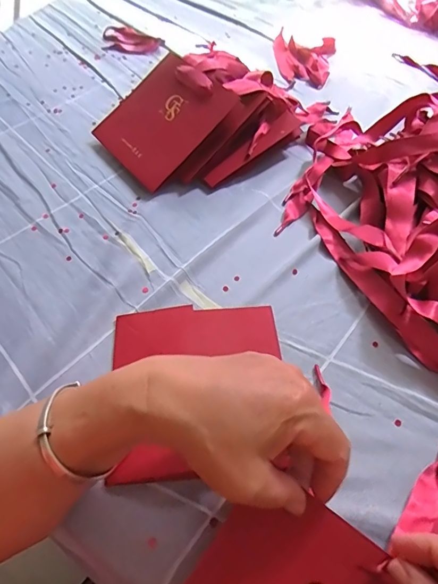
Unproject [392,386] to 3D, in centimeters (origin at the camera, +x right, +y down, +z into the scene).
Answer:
(14.3, 7.8, 34.3)

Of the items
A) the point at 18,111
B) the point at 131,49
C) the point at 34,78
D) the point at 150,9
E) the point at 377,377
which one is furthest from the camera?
the point at 150,9

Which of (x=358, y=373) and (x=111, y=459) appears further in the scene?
(x=358, y=373)

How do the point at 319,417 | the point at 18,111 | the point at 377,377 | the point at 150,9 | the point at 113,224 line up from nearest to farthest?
the point at 319,417 → the point at 377,377 → the point at 113,224 → the point at 18,111 → the point at 150,9

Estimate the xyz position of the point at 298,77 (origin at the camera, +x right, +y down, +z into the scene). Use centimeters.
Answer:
(12.9, -34.5, 66.7)

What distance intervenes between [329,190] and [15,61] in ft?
1.847

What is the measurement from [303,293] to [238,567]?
233 millimetres

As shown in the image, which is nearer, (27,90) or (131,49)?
(27,90)

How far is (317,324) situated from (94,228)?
25.3cm

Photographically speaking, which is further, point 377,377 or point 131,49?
point 131,49

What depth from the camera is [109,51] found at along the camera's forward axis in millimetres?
706

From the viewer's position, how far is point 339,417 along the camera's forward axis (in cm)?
32.4

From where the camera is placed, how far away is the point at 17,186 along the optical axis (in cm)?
48.1

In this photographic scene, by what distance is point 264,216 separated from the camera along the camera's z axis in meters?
0.457

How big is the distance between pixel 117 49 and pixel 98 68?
0.061m

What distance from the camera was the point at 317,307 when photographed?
389 mm

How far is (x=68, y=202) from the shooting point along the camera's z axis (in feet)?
1.525

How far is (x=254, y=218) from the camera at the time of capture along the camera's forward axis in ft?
1.483

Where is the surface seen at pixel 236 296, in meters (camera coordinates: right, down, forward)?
(0.017, 0.004, 0.396)

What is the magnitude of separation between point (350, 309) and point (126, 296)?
209 mm

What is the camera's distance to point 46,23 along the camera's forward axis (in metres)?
0.801

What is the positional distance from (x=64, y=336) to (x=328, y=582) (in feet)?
0.869

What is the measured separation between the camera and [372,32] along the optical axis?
796 mm
